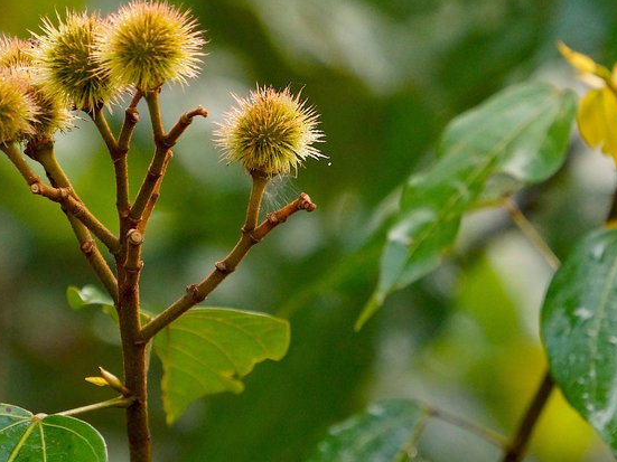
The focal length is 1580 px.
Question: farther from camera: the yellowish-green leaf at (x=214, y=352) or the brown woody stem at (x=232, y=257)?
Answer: That's the yellowish-green leaf.

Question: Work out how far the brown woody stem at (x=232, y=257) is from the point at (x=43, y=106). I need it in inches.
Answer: Roughly 3.7in in a straight line.

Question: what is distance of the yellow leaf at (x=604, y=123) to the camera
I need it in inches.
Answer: 28.6in.

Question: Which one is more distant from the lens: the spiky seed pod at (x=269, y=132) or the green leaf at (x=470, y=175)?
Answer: It would be the green leaf.

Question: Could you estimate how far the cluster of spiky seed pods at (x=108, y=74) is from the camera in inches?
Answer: 22.5in from the camera.

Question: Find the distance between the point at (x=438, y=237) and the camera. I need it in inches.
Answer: The camera is 26.7in from the point at (x=438, y=237).

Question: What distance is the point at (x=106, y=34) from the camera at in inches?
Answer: 22.6in or so.

